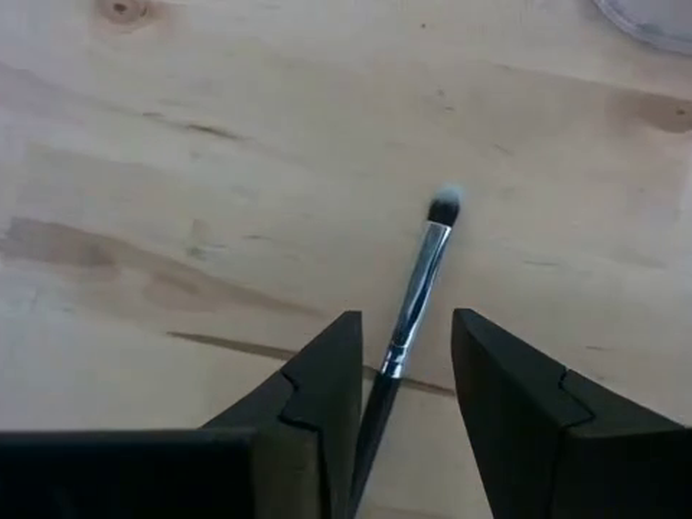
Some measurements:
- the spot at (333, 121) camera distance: 12 centimeters
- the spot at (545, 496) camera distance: 6 centimeters
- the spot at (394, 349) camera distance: 12 centimeters
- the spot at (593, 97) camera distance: 12 centimeters
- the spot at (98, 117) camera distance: 13 centimeters
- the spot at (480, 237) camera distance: 12 centimeters
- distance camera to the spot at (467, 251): 12 centimeters
